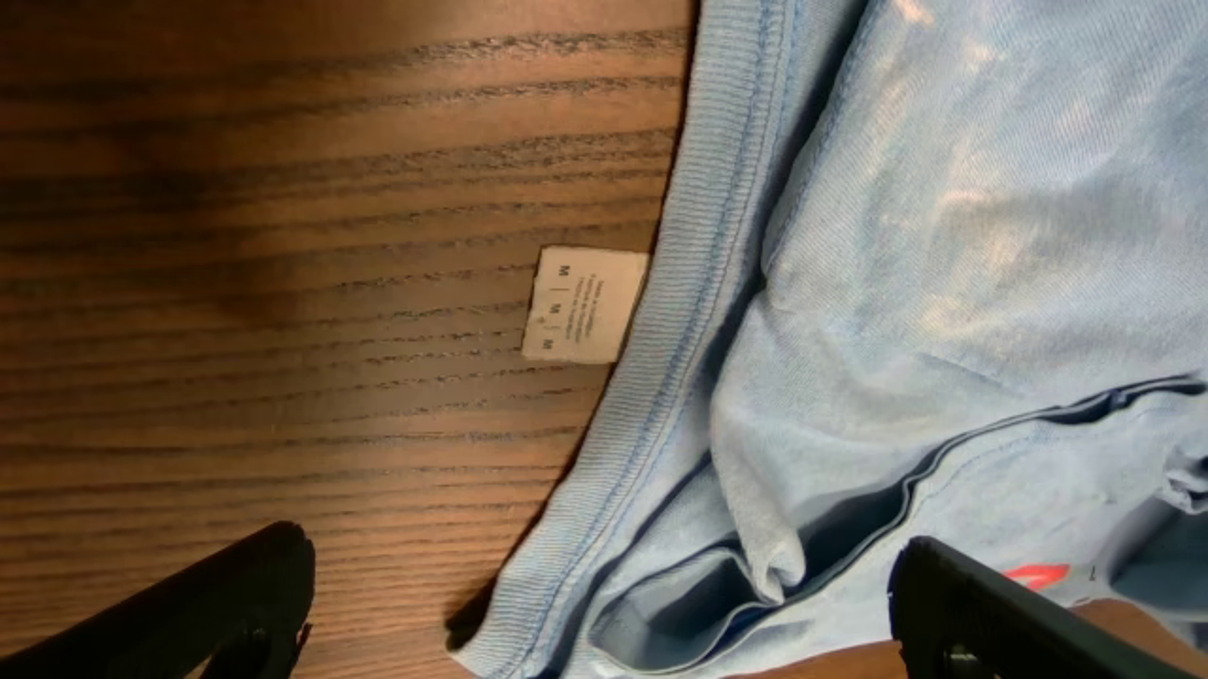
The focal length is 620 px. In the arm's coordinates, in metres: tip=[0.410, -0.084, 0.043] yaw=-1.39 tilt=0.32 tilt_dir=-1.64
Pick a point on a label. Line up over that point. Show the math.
Label: pixel (589, 280)
Going straight down, the gripper lands at: (530, 376)
Error right in the picture: about 0.014 m
Error up in the picture: about 0.022 m
Picture right, in the arm's axes = (cos(yaw), sin(yaw)) = (cos(-1.39), sin(-1.39)) = (0.180, -0.984)
Picture up, in the arm's axes = (-sin(yaw), cos(yaw)) = (0.984, 0.180)
Move = error right * picture right + error up * picture up = 0.014 * (0.180, -0.984) + 0.022 * (0.984, 0.180) = (0.024, -0.010) m
Target = tip + move = (0.410, -0.084) + (0.024, -0.010) = (0.434, -0.094) m
Distance to move = sqrt(0.024^2 + (-0.010)^2) = 0.026 m
Already lined up (within 0.02 m)? 0.026 >= 0.02, so no
